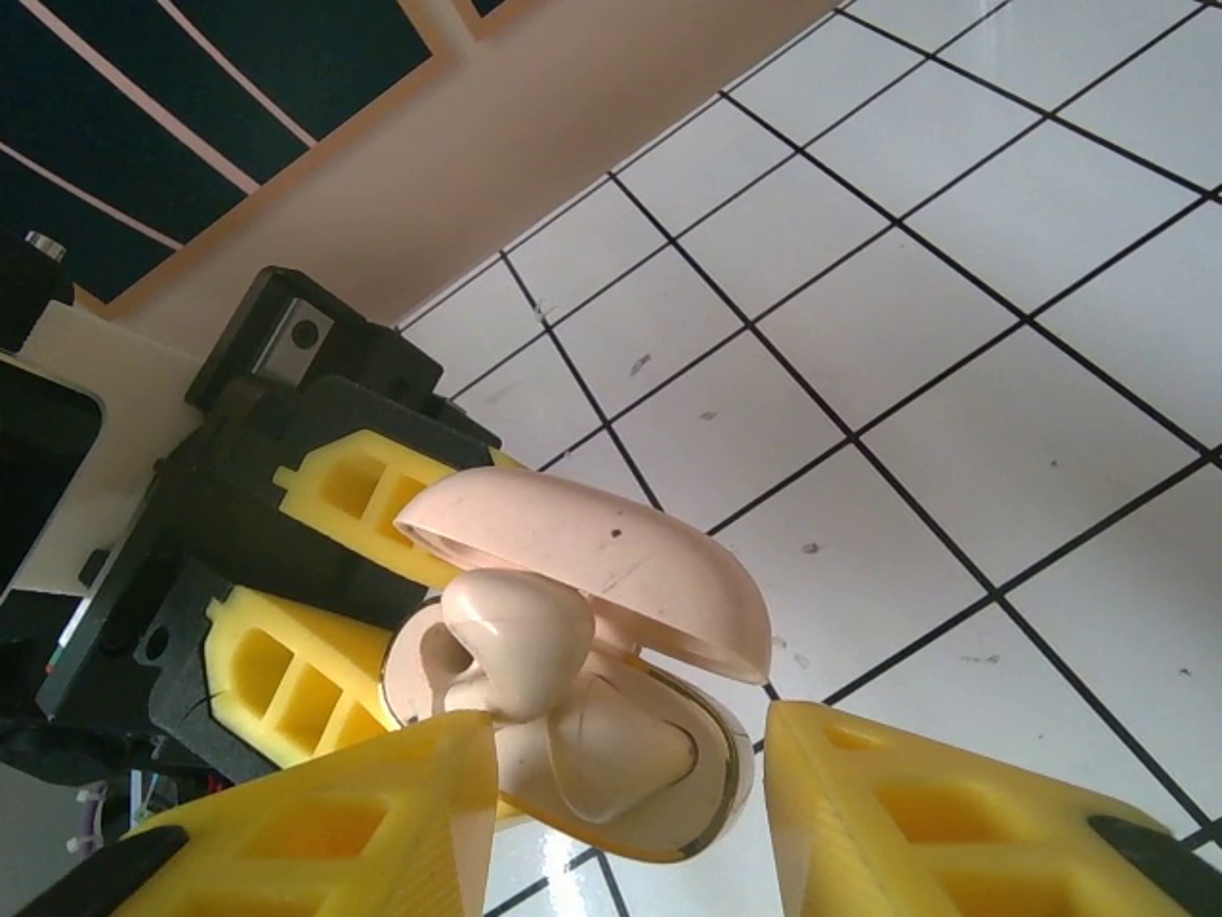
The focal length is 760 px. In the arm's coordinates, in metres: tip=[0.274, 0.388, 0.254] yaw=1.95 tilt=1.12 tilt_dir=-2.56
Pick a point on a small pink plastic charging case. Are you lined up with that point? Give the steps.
Small pink plastic charging case: at (669, 591)
Going straight down, the gripper lands at: (627, 744)
Gap right in the image ≈ 0.010 m
Gap up in the image ≈ 0.014 m
Image right, in the arm's axes = (cos(yaw), sin(yaw)) = (cos(1.95), sin(1.95)) = (-0.370, 0.929)
Image up, in the arm's axes = (-sin(yaw), cos(yaw)) = (-0.929, -0.370)
Move = gap right * image right + gap up * image up = 0.010 * (-0.370, 0.929) + 0.014 * (-0.929, -0.370) = (-0.017, 0.004) m
New position = tip + move = (0.274, 0.388) + (-0.017, 0.004) = (0.257, 0.392) m
Distance to move = sqrt((-0.017)^2 + 0.004^2) = 0.017 m
Lined up (within 0.02 m)? 0.017 < 0.02, so yes
